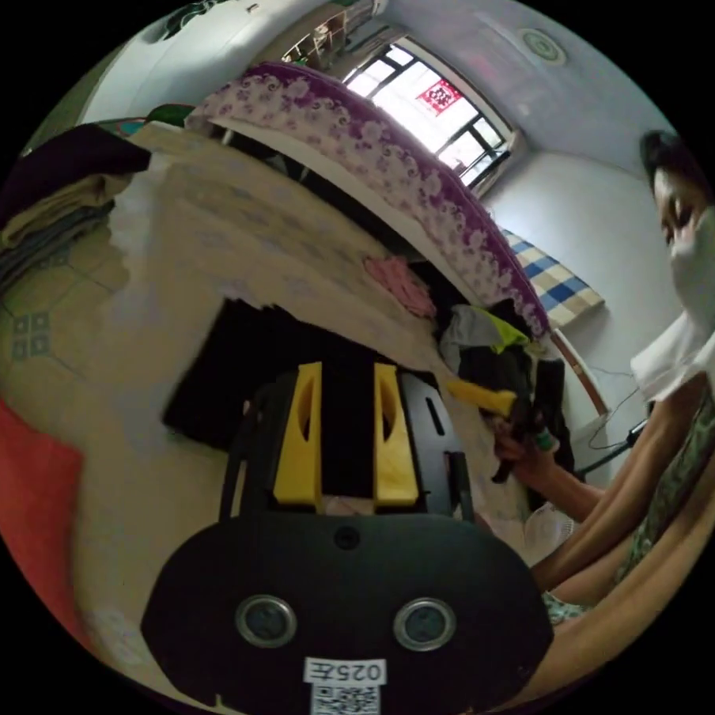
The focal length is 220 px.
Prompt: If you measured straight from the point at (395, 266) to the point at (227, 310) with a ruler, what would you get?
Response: approx. 944 millimeters

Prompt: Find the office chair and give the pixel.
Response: I can't see the office chair here.

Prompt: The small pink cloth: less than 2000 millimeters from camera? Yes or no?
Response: yes

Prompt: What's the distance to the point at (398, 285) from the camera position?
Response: approx. 1051 millimeters

